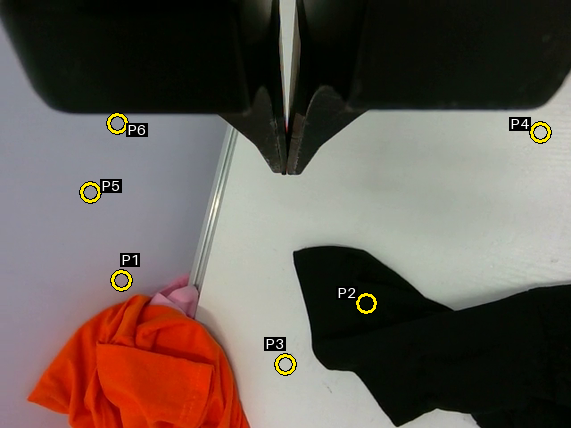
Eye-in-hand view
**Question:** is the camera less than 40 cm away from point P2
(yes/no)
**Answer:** yes

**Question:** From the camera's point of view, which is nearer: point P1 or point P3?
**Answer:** point P3

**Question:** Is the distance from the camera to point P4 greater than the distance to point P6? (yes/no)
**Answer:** no

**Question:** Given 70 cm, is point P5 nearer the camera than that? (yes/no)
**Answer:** yes

